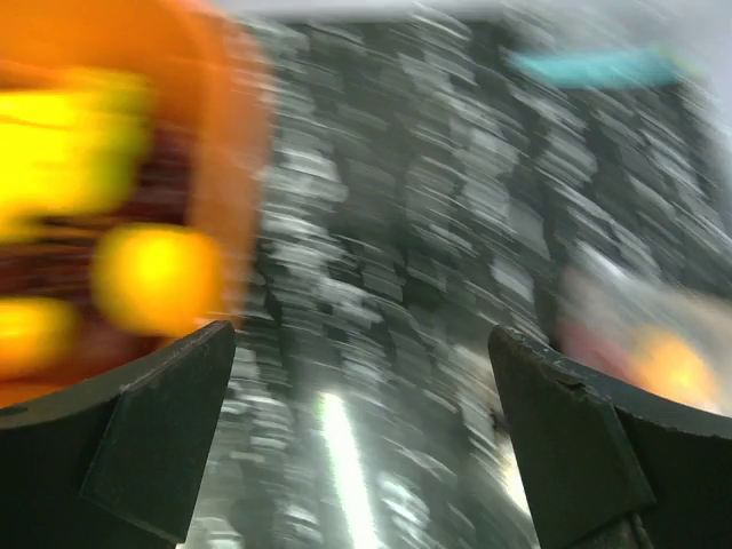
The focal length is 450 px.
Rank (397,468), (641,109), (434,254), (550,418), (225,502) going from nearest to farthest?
(550,418)
(225,502)
(397,468)
(434,254)
(641,109)

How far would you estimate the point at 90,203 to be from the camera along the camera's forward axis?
331mm

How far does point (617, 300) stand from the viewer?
52.5 cm

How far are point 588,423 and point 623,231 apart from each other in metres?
0.546

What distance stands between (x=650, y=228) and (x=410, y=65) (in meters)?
0.363

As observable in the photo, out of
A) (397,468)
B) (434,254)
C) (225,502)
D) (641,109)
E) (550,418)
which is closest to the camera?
(550,418)

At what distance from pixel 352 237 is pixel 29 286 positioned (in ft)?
0.904

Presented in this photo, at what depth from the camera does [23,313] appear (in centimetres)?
31.0

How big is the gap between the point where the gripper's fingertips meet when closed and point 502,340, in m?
0.046

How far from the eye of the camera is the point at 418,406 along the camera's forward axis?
1.445 feet

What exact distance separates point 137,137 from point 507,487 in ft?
1.533

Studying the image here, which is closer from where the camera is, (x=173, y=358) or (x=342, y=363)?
(x=173, y=358)

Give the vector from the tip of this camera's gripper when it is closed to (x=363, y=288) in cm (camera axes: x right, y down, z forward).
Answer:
(-0.3, -0.9, 30.3)

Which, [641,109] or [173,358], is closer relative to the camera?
[173,358]

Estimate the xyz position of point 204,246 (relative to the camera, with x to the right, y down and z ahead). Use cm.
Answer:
(-10.9, -2.1, 29.6)

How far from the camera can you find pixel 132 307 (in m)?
0.289

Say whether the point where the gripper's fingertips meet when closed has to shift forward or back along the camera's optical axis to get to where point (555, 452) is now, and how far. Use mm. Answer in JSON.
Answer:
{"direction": "back", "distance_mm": 50}

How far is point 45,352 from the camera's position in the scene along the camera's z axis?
0.317 m

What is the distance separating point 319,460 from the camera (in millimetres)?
407

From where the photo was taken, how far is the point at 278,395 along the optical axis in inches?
16.17

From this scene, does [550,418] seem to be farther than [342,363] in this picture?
No

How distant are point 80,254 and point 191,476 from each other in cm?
29.5

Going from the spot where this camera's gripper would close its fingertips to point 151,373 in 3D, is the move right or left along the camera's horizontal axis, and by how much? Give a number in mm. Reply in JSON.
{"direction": "left", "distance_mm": 44}

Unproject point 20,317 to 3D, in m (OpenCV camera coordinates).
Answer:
(-0.243, 0.027, 0.308)

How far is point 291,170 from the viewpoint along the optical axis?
1.510 feet

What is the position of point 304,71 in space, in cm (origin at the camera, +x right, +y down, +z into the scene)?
(-6.9, -22.8, 48.8)

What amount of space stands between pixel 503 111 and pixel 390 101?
0.145m
